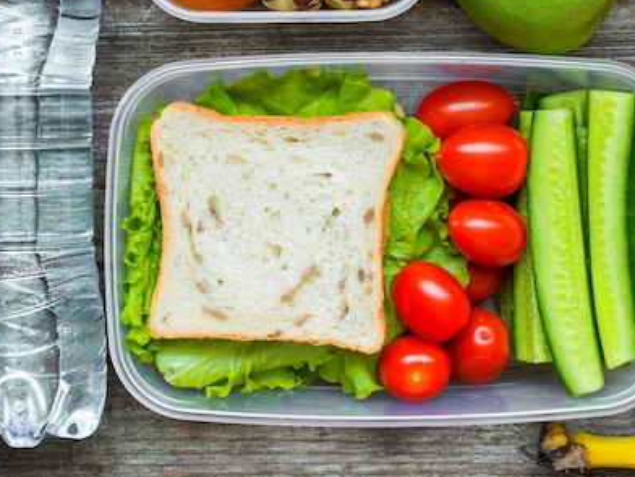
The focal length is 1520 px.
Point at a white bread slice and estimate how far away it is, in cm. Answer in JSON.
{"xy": [272, 226], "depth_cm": 56.6}
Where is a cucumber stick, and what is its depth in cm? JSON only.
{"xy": [562, 252], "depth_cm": 56.7}
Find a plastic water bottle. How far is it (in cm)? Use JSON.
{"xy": [18, 161], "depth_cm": 57.3}
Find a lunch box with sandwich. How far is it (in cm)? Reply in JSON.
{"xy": [459, 398], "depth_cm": 58.1}
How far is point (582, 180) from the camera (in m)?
0.575
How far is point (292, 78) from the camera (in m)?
0.572
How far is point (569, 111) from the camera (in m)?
0.566
